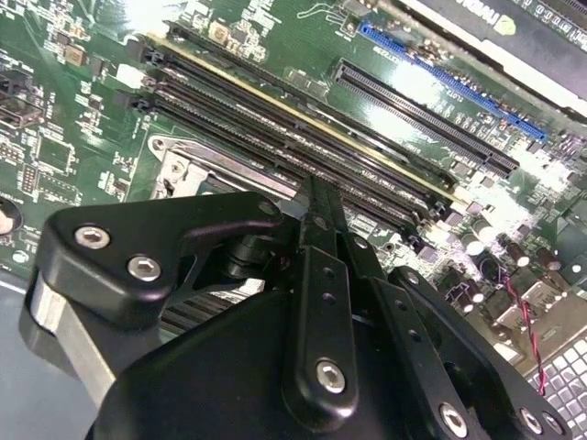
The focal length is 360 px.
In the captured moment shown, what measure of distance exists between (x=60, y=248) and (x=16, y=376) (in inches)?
6.56

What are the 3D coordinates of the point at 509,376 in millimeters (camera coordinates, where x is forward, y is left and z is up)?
(90, -54, -40)

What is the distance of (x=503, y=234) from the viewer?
0.608ft

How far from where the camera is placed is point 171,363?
0.198ft

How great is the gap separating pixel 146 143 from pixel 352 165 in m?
0.099

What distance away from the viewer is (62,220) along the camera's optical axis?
0.071 metres

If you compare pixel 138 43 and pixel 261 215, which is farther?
pixel 138 43

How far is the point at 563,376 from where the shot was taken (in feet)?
0.541

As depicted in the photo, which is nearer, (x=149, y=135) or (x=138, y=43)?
(x=138, y=43)

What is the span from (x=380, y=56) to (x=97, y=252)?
0.131 m

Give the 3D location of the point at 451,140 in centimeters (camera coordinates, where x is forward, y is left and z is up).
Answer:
(15.5, -6.8, 3.3)

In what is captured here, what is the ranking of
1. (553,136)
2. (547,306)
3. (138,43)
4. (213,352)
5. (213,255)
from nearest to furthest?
(213,352), (213,255), (138,43), (553,136), (547,306)

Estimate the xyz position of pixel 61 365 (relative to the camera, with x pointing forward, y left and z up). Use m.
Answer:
(0.078, 0.050, -0.032)

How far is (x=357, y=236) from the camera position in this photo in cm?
13.3

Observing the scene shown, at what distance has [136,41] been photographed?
135mm

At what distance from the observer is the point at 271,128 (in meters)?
0.164

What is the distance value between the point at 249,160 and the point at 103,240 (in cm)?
10.8

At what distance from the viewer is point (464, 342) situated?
0.098 meters

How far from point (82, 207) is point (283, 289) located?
5.2cm

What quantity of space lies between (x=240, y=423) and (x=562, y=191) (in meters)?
0.186

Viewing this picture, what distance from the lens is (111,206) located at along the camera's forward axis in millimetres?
81

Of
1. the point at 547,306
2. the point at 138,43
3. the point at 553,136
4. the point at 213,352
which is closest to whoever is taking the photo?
the point at 213,352
